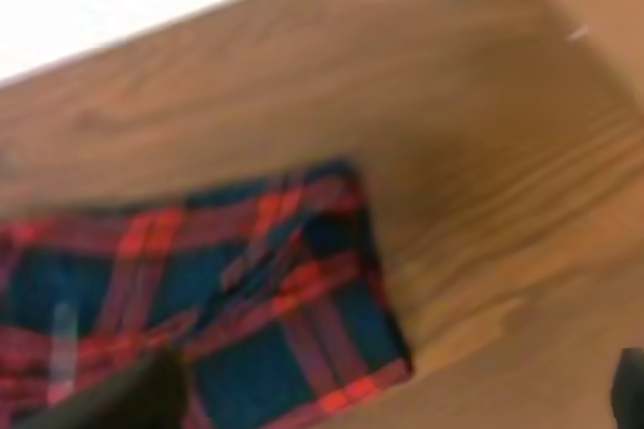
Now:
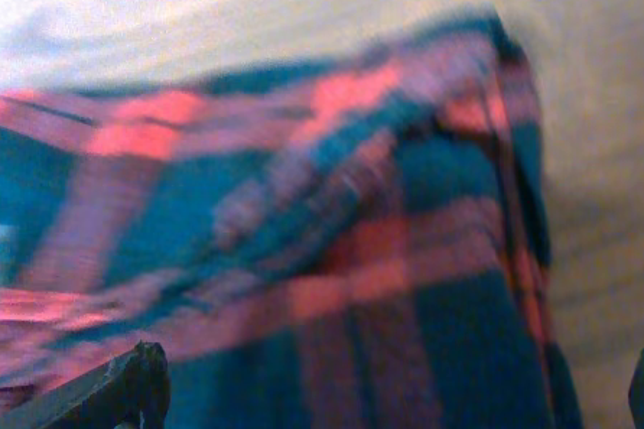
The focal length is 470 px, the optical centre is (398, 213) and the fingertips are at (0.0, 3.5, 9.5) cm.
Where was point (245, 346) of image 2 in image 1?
[254, 332]
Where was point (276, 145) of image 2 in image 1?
[242, 236]
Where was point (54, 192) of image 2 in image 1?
[102, 277]
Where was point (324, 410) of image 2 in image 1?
[300, 349]
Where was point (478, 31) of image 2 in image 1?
[340, 175]
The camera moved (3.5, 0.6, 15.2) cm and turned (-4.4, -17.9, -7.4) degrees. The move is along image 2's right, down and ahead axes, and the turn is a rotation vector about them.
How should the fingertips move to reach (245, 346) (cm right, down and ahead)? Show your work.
Same point in image 1: (254, 332)
Lens distortion: small
With the camera's turn undone = (254, 332) rotated by (4.4, 17.9, 7.4) degrees = (395, 280)
Disparity in x = 395 − 245 = 150 px
Pixels from centre = 395 − 398 = -3 px
Depth = (focal length × move right − pixels from centre × move ahead) / disparity = (470 × 3.5 − (-3) × 15.2) / 150 = (1645 − (-45.6)) / 150 = 1690.6 / 150 = 11.3 cm
Right of the camera = (x − centre x) × depth / focal length = (245 − 398) × 11.3 / 470 = -3.7 cm
Down from the camera = (y − centre y) × depth / focal length = (346 − 213) × 11.3 / 470 = 3.2 cm
From the fingertips = (right, down, depth) − fingertips = (-3.7, 3.2, 11.3) − (0.0, 3.5, 9.5) = (-3.7, -0.3, 1.8) cm
Between the fingers? no
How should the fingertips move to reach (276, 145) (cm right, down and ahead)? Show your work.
Same point in image 1: (242, 236)
Lens distortion: small
With the camera's turn undone = (242, 236) rotated by (4.4, 17.9, 7.4) degrees = (395, 189)
Disparity in x = 395 − 276 = 119 px
Pixels from centre = 395 − 398 = -3 px
Depth = (focal length × move right − pixels from centre × move ahead) / disparity = (470 × 3.5 − (-3) × 15.2) / 119 = (1645 − (-45.6)) / 119 = 1690.6 / 119 = 14.2 cm
Right of the camera = (x − centre x) × depth / focal length = (276 − 398) × 14.2 / 470 = -3.7 cm
Down from the camera = (y − centre y) × depth / focal length = (145 − 213) × 14.2 / 470 = -2.1 cm
From the fingertips = (right, down, depth) − fingertips = (-3.7, -2.1, 14.2) − (0.0, 3.5, 9.5) = (-3.7, -5.6, 4.7) cm
Between the fingers? no
